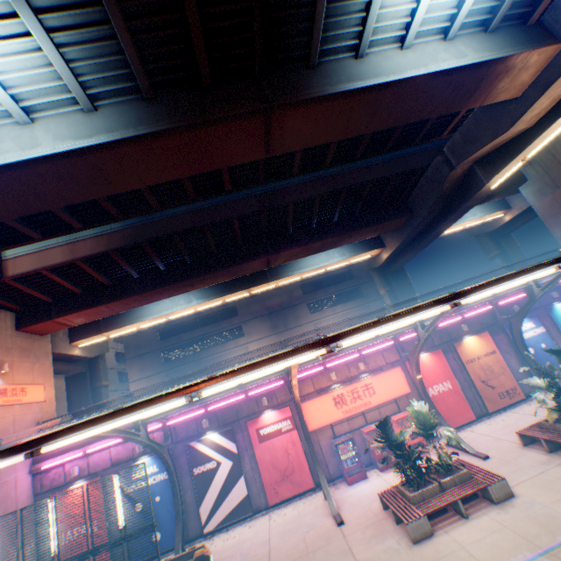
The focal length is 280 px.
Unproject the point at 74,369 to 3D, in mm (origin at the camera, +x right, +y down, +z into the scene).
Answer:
(-17473, 7563, 23844)

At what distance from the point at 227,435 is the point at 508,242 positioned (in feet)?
116

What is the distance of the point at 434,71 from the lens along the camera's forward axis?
9.53 metres

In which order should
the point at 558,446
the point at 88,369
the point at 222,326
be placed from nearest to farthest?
1. the point at 558,446
2. the point at 88,369
3. the point at 222,326

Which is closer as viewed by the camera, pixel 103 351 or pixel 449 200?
pixel 449 200

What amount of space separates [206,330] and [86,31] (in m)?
34.7

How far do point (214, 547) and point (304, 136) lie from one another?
734 inches

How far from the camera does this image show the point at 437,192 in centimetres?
1797

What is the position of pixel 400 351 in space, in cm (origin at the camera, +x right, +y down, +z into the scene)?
(734, 439, 1722)

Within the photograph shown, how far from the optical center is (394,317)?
4.69 meters

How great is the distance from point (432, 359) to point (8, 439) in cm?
1966

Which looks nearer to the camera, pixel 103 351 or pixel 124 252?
pixel 124 252

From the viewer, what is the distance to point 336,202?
61.5 feet

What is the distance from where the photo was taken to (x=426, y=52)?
9.84 meters

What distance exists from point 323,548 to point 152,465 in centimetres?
994

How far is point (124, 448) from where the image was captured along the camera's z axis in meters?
15.7

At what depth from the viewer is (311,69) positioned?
367 inches

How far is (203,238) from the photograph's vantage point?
57.5ft

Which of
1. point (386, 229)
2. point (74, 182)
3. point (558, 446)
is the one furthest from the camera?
point (386, 229)

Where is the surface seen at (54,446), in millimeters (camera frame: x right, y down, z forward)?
(-3256, 2397, 4047)

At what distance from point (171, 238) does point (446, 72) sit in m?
14.8

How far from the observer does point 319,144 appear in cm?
1088
